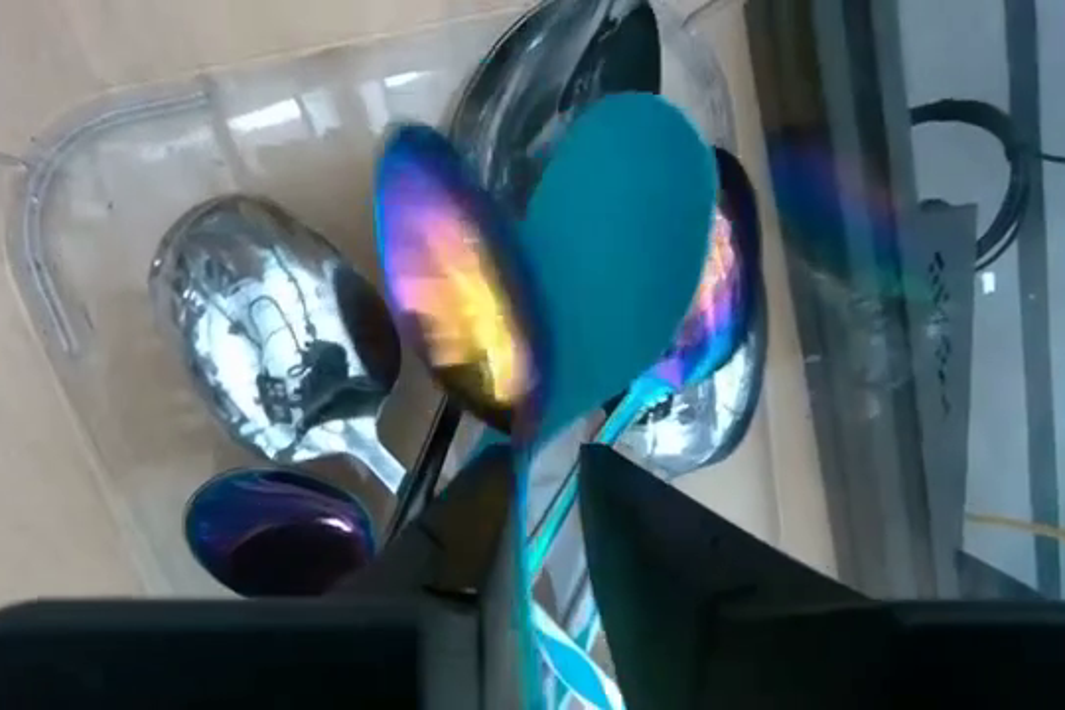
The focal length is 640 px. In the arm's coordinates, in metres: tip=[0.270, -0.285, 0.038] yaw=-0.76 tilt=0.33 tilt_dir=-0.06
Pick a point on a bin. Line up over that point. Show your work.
Bin: at (46, 217)
Where the gripper would land: (489, 417)
Error right in the picture ≈ -0.086 m
Error up in the picture ≈ 0.043 m
Picture right, in the arm's axes = (cos(yaw), sin(yaw)) = (cos(-0.76), sin(-0.76)) = (0.725, -0.689)
Picture up, in the arm's axes = (-sin(yaw), cos(yaw)) = (0.689, 0.725)
Move = error right × picture right + error up × picture up = -0.086 × (0.725, -0.689) + 0.043 × (0.689, 0.725) = (-0.033, 0.090) m
Target = tip + move = (0.270, -0.285) + (-0.033, 0.090) = (0.237, -0.195) m
Length of the move = √((-0.033)² + 0.090²) = 0.096 m
Lined up to begin with (within 0.02 m)? 0.096 ≥ 0.02, so no
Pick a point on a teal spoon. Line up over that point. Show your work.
Teal spoon: at (616, 217)
Where the gripper would land: (489, 417)
Error right in the picture ≈ 0.007 m
Error up in the picture ≈ 0.041 m
Picture right, in the arm's axes = (cos(yaw), sin(yaw)) = (cos(-0.76), sin(-0.76)) = (0.725, -0.689)
Picture up, in the arm's axes = (-sin(yaw), cos(yaw)) = (0.689, 0.725)
Move = error right × picture right + error up × picture up = 0.007 × (0.725, -0.689) + 0.041 × (0.689, 0.725) = (0.033, 0.025) m
Target = tip + move = (0.270, -0.285) + (0.033, 0.025) = (0.303, -0.260) m
Length of the move = √(0.033² + 0.025²) = 0.041 m
Lined up to begin with (within 0.02 m)? 0.041 ≥ 0.02, so no
